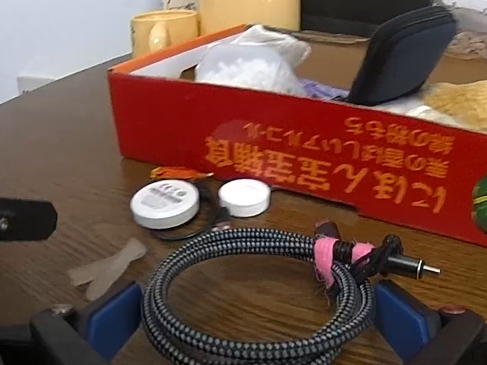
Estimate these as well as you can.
Operator: Vertically in the frame, which direction is the red cardboard box at pixel (348,169) from the dark zip case at pixel (405,59): down or up?
Robot: down
Operator: To place the red cardboard box at pixel (348,169) at the white round puck, which direction across the image would it travel, left or right?
Robot: left
Operator: Hey, how would you shift the white round puck at pixel (165,204) so it ends up where the white bottle cap at pixel (245,198) is? Use the camera's left/right, up/down and forward/back. Roughly is fine.
Robot: right: 5 cm, then up: 0 cm, then forward: 1 cm
Operator: Which way must the white round puck move to reach the dark zip case at pixel (405,59), left or right?
Robot: right
Operator: Does the white bottle cap at pixel (245,198) have a width smaller than 6 cm? Reply YES or NO.
Robot: YES
